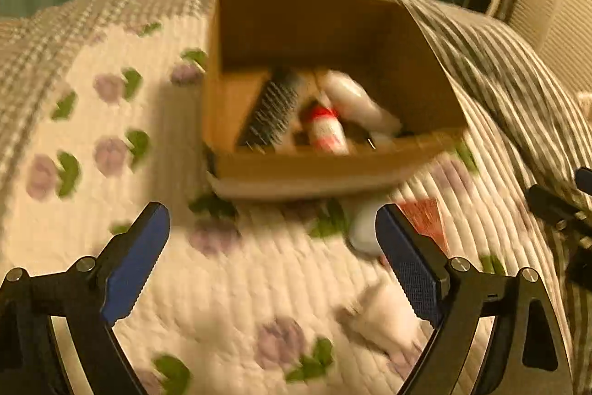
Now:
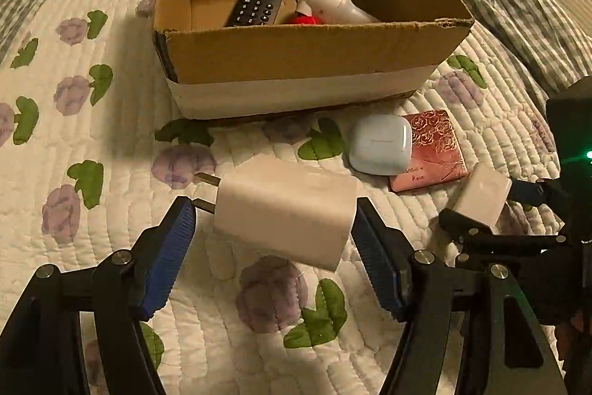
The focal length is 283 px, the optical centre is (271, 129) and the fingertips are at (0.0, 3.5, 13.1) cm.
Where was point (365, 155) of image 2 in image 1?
[363, 238]
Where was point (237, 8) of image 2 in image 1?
[264, 91]
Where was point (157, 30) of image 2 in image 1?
[207, 144]
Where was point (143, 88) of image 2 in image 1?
[177, 159]
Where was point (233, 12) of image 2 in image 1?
[260, 94]
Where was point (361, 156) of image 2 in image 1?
[360, 239]
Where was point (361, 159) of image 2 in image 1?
[359, 241]
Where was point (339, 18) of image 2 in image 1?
[355, 111]
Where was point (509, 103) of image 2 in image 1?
[497, 188]
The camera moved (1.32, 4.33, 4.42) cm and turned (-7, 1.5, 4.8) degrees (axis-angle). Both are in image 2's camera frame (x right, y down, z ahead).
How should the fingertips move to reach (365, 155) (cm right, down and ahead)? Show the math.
Same point in image 1: (363, 238)
Lens distortion: too large to triangulate
Depth ≈ 20.2 cm
Right of the camera ≈ 7.0 cm
Down from the camera ≈ 1.9 cm
From the fingertips = (right, down, depth) − fingertips = (7.0, 1.9, 20.2) − (0.0, 3.5, 13.1) = (7.0, -1.6, 7.1) cm
Would the fingertips close on that exact spot? no
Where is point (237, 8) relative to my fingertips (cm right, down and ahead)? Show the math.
Same point in image 1: (264, 91)
Lens distortion: too large to triangulate
Depth ≈ 26.1 cm
Right of the camera ≈ -3.4 cm
Down from the camera ≈ -12.0 cm
From the fingertips = (right, down, depth) − fingertips = (-3.4, -12.0, 26.1) − (0.0, 3.5, 13.1) = (-3.4, -15.5, 13.0) cm
Would the fingertips close on that exact spot? no
